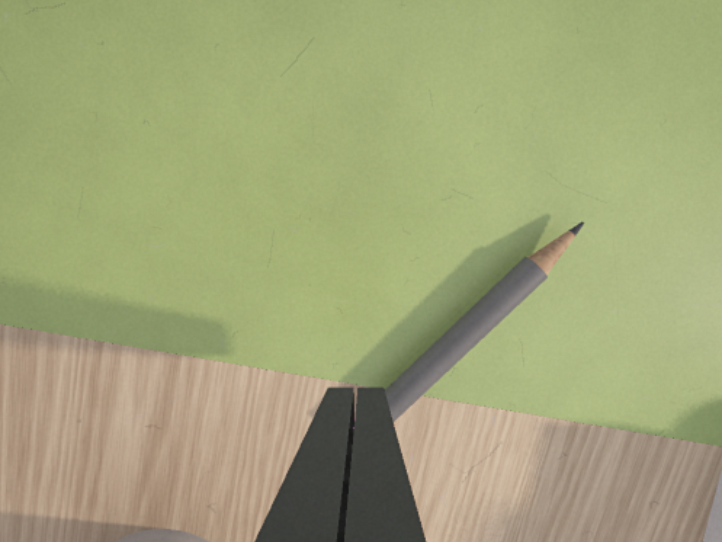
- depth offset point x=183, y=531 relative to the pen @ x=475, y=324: 0.020m
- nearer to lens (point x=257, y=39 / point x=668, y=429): point x=257, y=39
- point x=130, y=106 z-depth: 0.116m
